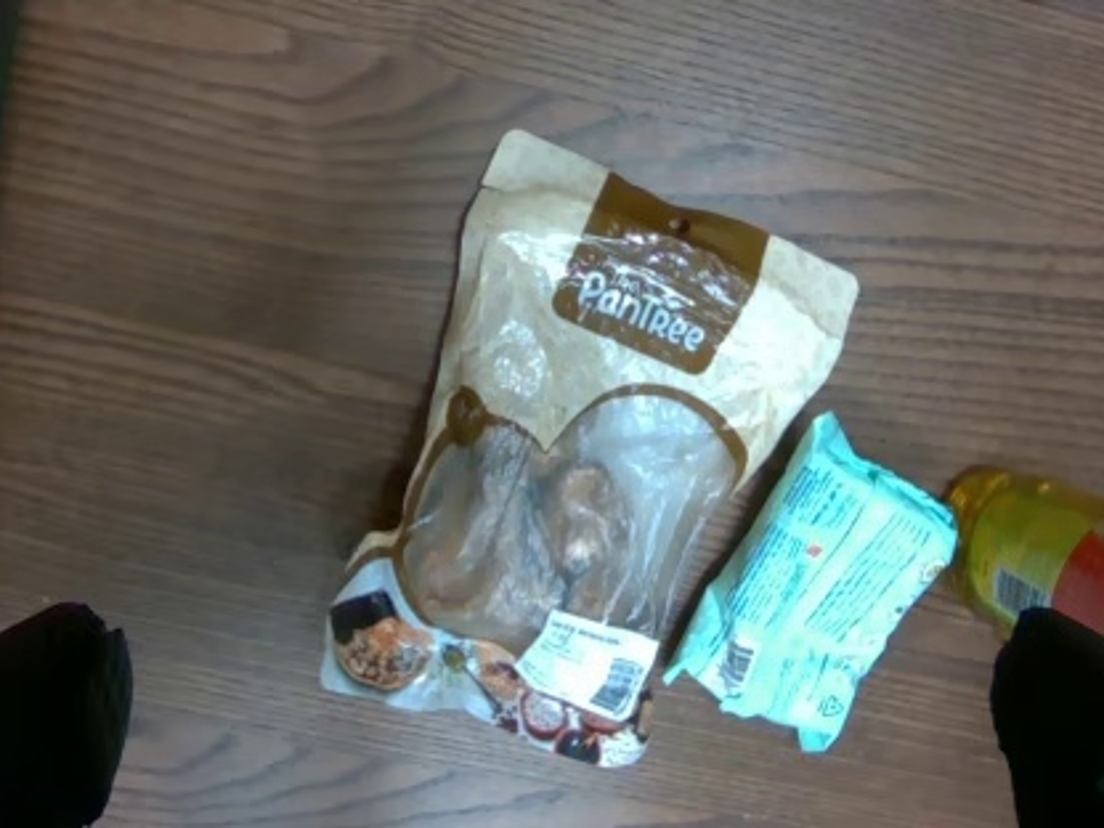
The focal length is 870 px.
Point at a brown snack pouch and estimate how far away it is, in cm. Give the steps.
Location: (648, 322)
Opposite edges: (499, 725), (678, 209)
Span in pixels = √((678 - 499)² + (725 - 209)²) = 546 px
Real span ≈ 21.4 cm
Depth = focal length · real span / span in pixels = 870 · 21.4 / 546 = 34.1 cm
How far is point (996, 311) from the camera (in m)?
0.362
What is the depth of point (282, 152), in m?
0.336
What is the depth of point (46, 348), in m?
0.337
